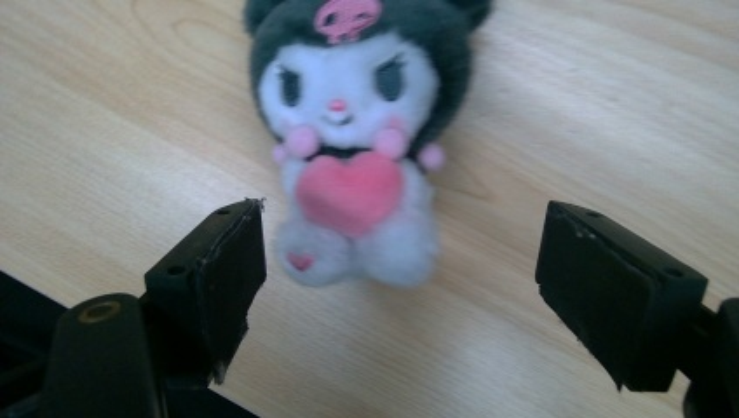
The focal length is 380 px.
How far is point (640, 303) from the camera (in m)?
0.066
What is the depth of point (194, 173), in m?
0.165
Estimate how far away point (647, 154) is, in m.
0.147
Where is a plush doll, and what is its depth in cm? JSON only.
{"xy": [359, 61], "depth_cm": 10.7}
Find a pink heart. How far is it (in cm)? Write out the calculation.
Pixel: (349, 190)
Endpoints: (306, 172), (395, 207)
Apparent span = √((395 − 306)² + (207 − 172)²) = 96 px
Actual span ≈ 2.8 cm
Depth = focal length × actual span ÷ apparent span = 380 × 2.8 ÷ 96 = 11.1 cm
